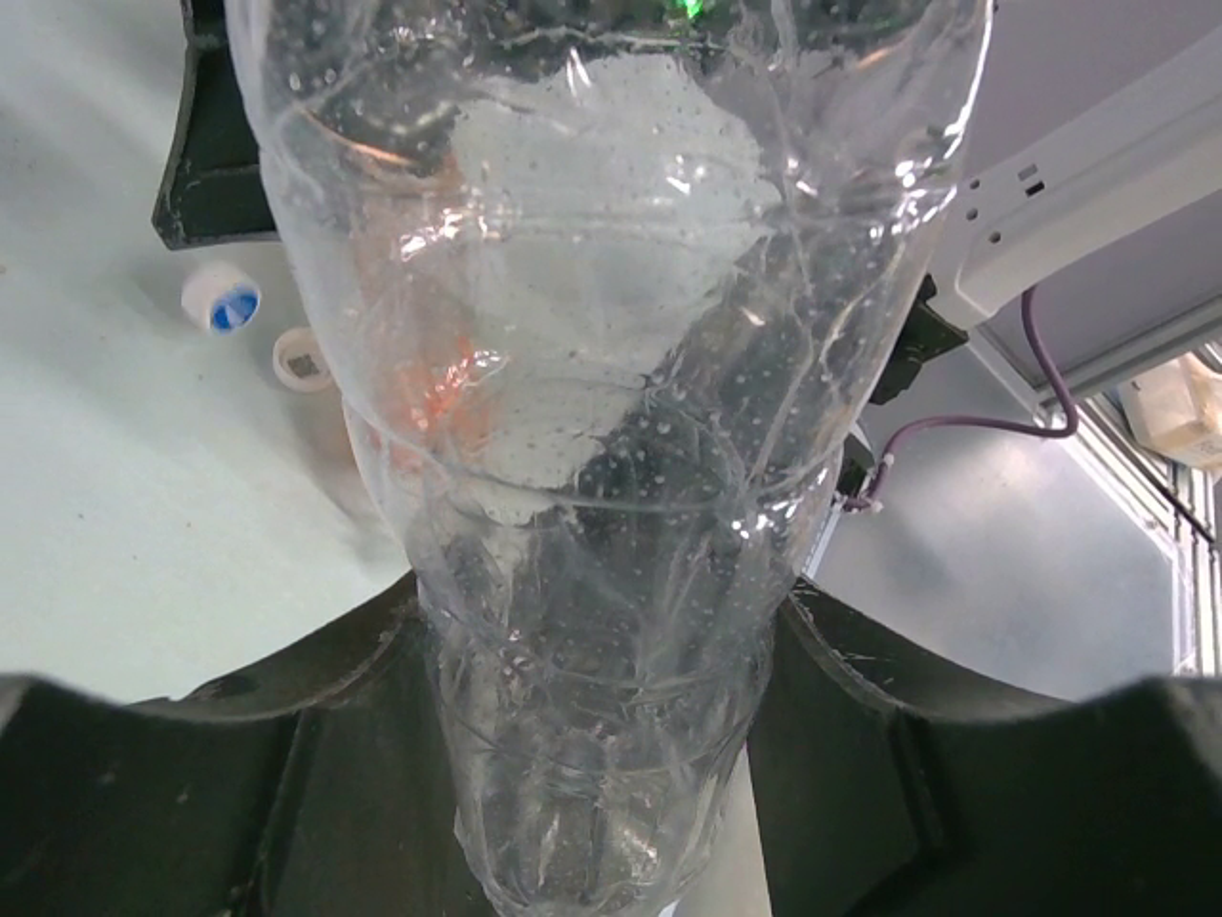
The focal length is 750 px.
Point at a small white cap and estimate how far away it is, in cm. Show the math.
Location: (222, 297)
Edges: (193, 272), (245, 323)
Apparent span = sqrt((245 - 193)**2 + (323 - 272)**2) = 73 px
Physical span ~ 3.5 cm
Distance = focal length * physical span / apparent span = 750 * 3.5 / 73 = 36.0 cm
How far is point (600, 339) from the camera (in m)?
0.080
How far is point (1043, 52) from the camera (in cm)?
56.7
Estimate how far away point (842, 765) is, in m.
0.077
